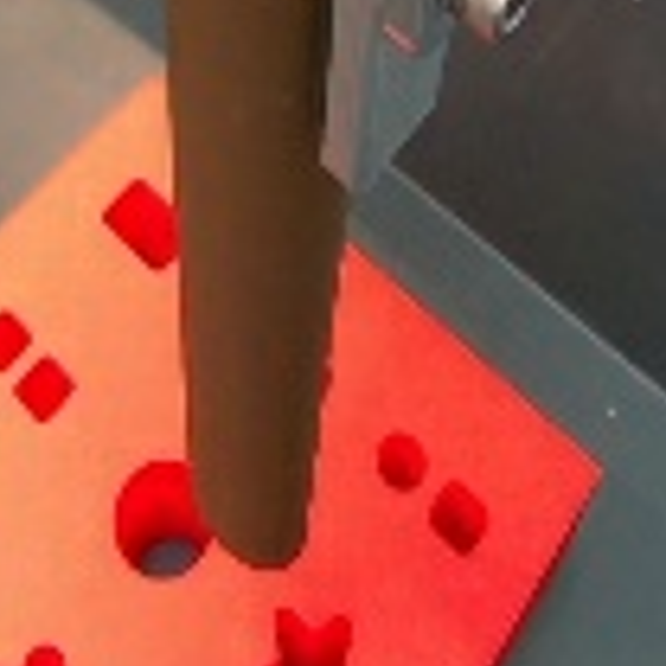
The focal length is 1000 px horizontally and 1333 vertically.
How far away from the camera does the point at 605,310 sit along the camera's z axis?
0.455m

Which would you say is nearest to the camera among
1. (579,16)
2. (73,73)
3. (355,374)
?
(355,374)

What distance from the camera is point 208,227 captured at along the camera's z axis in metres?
0.166

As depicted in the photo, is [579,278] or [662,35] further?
[579,278]

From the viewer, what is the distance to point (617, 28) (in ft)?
1.328

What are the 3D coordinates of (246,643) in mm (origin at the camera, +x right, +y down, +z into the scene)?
(-29, 77, 337)

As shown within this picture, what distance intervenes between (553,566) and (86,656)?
0.550 feet

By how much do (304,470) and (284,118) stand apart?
0.093 meters

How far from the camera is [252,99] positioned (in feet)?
0.465

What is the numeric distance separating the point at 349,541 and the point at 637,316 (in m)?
0.165

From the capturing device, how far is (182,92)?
15.0 centimetres

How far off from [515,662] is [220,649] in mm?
121

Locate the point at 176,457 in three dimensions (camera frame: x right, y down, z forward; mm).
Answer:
(-57, 34, 361)

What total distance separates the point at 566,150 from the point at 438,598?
0.167 m

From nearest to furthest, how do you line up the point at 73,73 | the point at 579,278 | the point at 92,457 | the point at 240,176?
the point at 240,176 → the point at 92,457 → the point at 579,278 → the point at 73,73

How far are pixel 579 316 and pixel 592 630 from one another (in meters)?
0.110

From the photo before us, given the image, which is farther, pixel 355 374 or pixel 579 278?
pixel 579 278

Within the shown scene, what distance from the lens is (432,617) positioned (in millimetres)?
346

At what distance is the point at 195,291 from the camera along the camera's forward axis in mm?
182

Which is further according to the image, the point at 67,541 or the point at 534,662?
the point at 534,662

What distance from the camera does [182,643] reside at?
1.097 ft

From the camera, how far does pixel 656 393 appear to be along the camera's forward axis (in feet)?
1.478

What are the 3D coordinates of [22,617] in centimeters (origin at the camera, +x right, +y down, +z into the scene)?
(-10.5, 7.2, 33.3)
